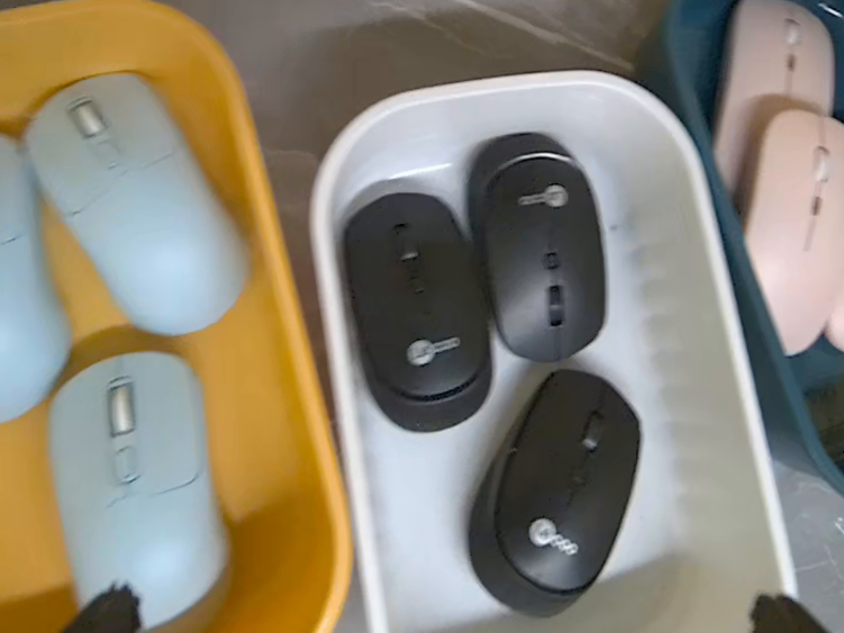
After mirroring the image left-to-right, which would appear higher, the pink mice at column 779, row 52 or the black mouse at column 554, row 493?
the pink mice
If the pink mice and the black mouse were both pushed leftward across the camera's view, which of the pink mice or the black mouse would be in the lead?
the black mouse
Sweeping your eyes across from the right edge, would the pink mice be seen before or after the midpoint?
before
To grab the black mouse, should the gripper move toward the right or left side of the image?
right
